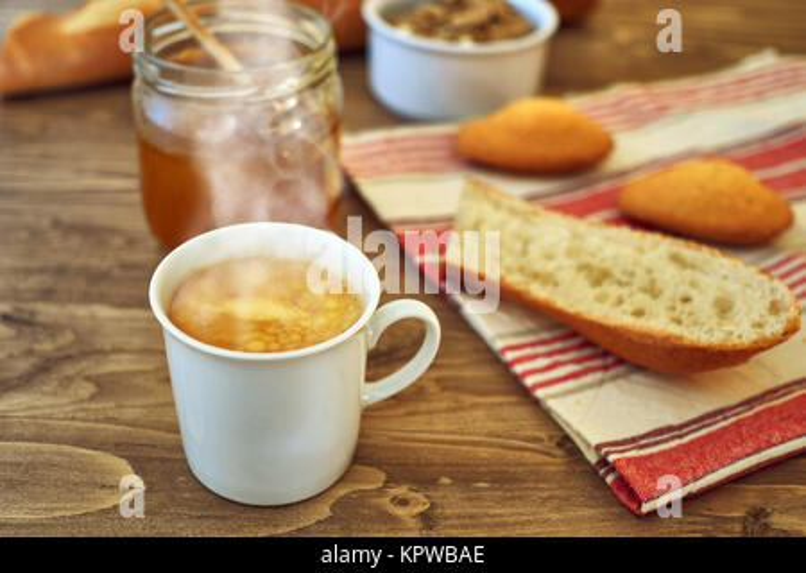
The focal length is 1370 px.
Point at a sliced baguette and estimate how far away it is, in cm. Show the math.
Pixel: (631, 283)
Edge pixels: (455, 226), (785, 337)
Apparent size = sqrt((785 - 455)^2 + (337 - 226)^2) = 348 px
Actual size ≈ 13.5 cm
Depth = focal length * actual size / apparent size = 1370 * 13.5 / 348 = 53.1 cm
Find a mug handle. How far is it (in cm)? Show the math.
Pixel: (418, 359)
Edge pixels: (373, 403), (418, 301)
Apparent size = sqrt((418 - 373)^2 + (403 - 301)^2) = 111 px
Actual size ≈ 3.8 cm
Depth = focal length * actual size / apparent size = 1370 * 3.8 / 111 = 46.9 cm
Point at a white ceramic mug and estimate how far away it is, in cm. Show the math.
Pixel: (278, 391)
Edge pixels: (249, 502), (314, 230)
Apparent size = sqrt((314 - 249)^2 + (502 - 230)^2) = 280 px
Actual size ≈ 9.1 cm
Depth = focal length * actual size / apparent size = 1370 * 9.1 / 280 = 44.5 cm
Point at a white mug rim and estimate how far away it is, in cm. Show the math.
Pixel: (262, 357)
Edge pixels: (149, 299), (378, 298)
Apparent size = sqrt((378 - 149)^2 + (299 - 298)^2) = 229 px
Actual size ≈ 7.5 cm
Depth = focal length * actual size / apparent size = 1370 * 7.5 / 229 = 44.9 cm
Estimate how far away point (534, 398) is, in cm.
50.7
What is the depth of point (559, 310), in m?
0.53
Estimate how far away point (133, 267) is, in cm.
56.7
